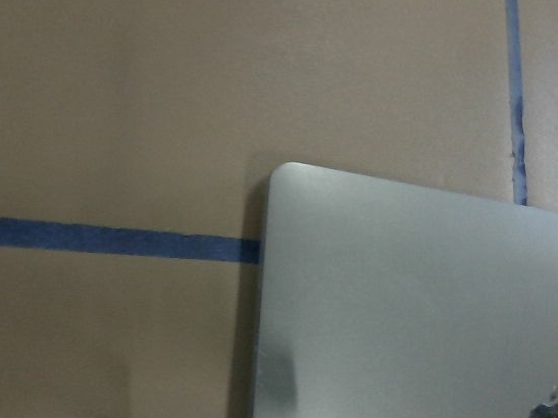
From the camera, how far is the point at (351, 138) in cm? A rough figure will do. Number only. 22
the point at (13, 248) vs the point at (485, 111), which is further away point at (485, 111)
What's the z-distance of the point at (79, 12) from the camera in cm? A rough figure will do. Number only. 18
Which of the point at (408, 295) or the point at (61, 18) is the shorter distance from the camera? point at (61, 18)
